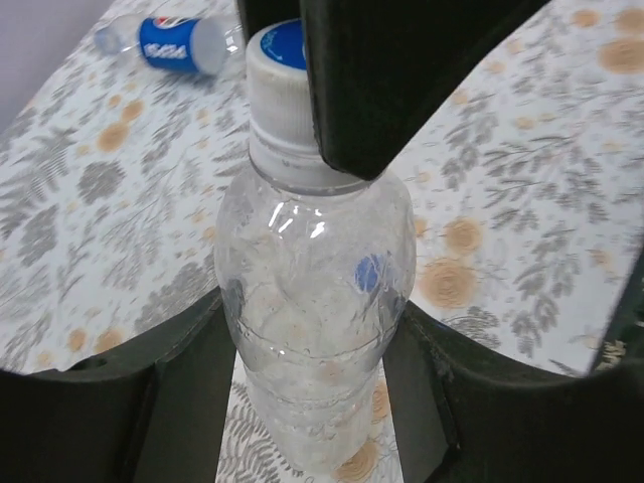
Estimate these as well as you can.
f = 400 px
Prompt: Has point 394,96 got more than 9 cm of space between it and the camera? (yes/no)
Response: No.

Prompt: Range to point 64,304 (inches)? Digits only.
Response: 15.6

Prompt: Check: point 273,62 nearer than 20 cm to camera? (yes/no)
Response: Yes.

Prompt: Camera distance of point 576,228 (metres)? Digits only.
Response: 0.301

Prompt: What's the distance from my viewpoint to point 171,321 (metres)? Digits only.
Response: 0.103

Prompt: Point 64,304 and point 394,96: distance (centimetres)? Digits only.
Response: 43.5

